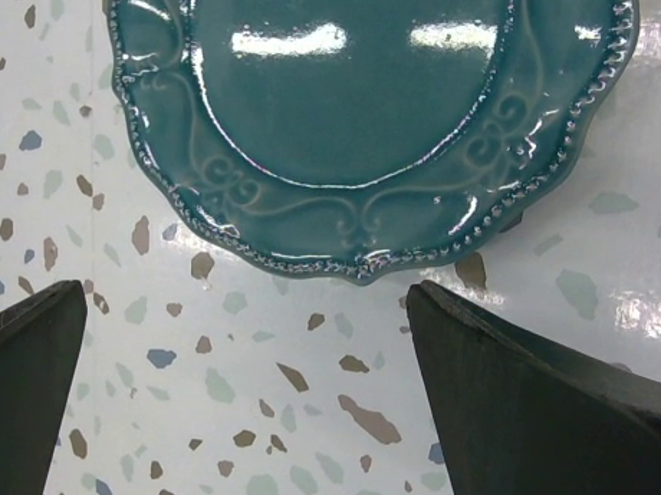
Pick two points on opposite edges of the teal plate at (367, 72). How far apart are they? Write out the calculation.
Physical size ≈ 19.7 cm
Opposite edges: (114, 77), (618, 77)
Size in pixels = 618 - 114 = 504 px
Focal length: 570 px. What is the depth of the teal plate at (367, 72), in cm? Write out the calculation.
Depth = focal length × physical size / size in pixels = 570 × 19.7 / 504 = 22.3 cm
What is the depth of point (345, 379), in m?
0.25
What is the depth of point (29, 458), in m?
0.11
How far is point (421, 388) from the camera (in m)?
0.24
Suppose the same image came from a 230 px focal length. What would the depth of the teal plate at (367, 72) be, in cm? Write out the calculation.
Depth = focal length × physical size / size in pixels = 230 × 19.7 / 504 = 9.0 cm
